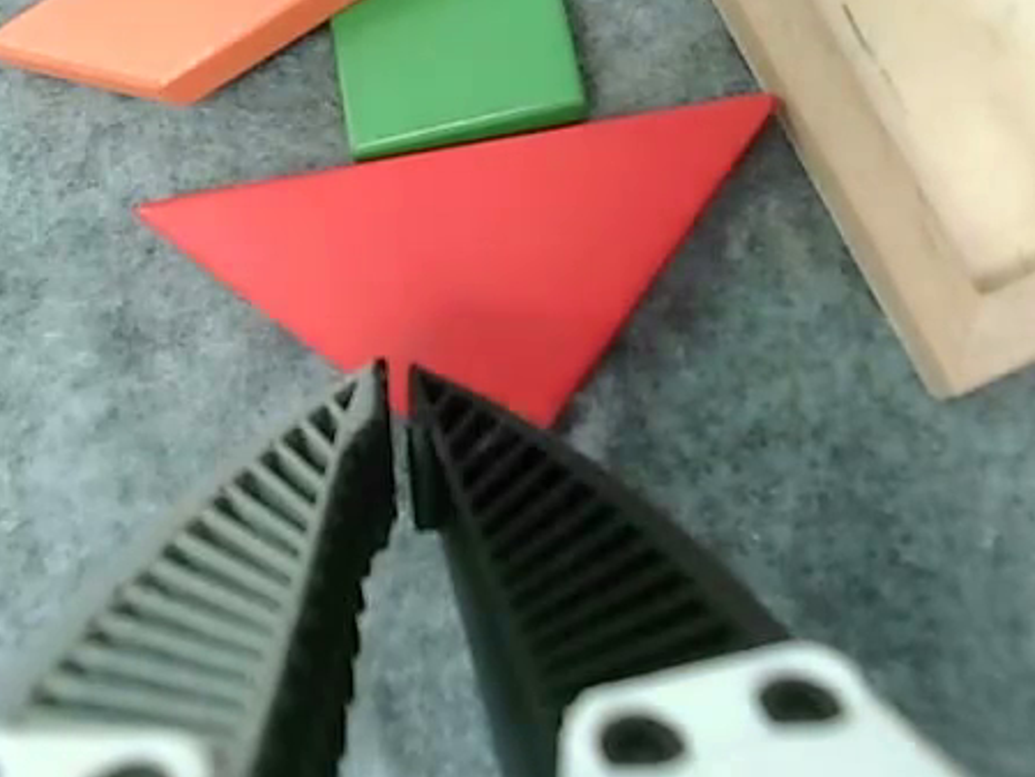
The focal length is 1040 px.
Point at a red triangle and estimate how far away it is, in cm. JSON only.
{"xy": [492, 261], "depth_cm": 15.0}
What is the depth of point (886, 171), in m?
0.148
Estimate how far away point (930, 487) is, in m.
0.145
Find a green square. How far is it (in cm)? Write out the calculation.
Position in the image: (455, 54)
Edge pixels: (338, 51), (564, 5)
Span in pixels = sqrt((564 - 338)^2 + (51 - 5)^2) = 231 px
Real span ≈ 3.6 cm
Depth = focal length * real span / span in pixels = 1040 * 3.6 / 231 = 16.2 cm
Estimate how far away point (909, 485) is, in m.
0.146
